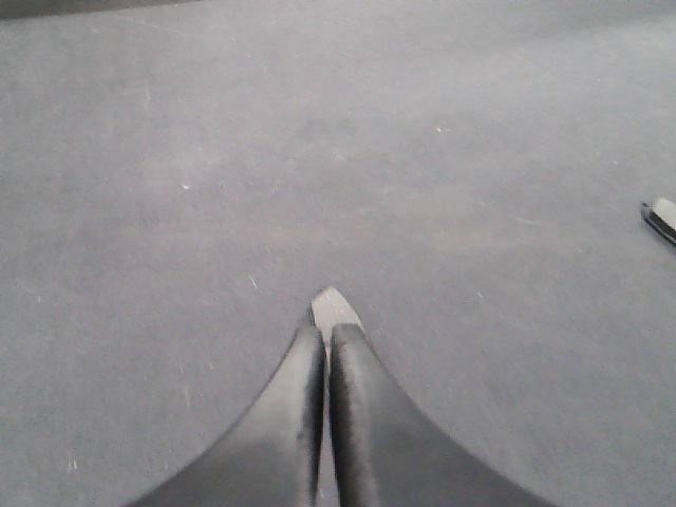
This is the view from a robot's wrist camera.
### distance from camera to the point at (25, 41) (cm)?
69.2 cm

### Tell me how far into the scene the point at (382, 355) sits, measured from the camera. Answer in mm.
373 mm

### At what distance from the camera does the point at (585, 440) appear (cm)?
33.3 cm

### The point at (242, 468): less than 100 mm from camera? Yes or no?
yes

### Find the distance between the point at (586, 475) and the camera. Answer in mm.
319 mm

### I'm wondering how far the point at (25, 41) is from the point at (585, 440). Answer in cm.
76.5 cm

